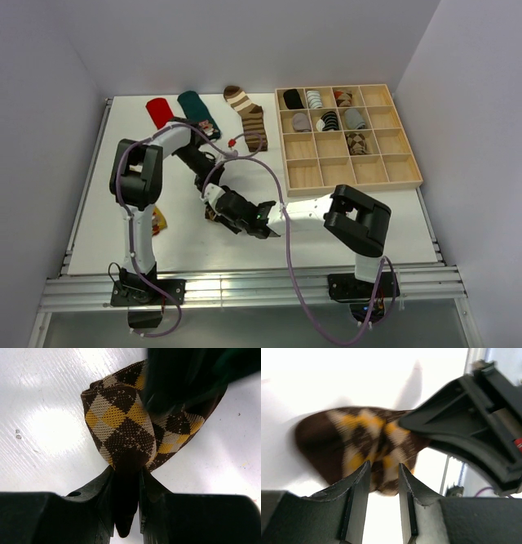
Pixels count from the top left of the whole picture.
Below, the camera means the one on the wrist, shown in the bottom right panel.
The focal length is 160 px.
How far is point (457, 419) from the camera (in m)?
0.152
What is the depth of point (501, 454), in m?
0.116
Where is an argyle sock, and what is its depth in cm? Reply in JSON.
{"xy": [363, 446], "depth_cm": 15.1}
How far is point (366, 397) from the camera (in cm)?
16.7
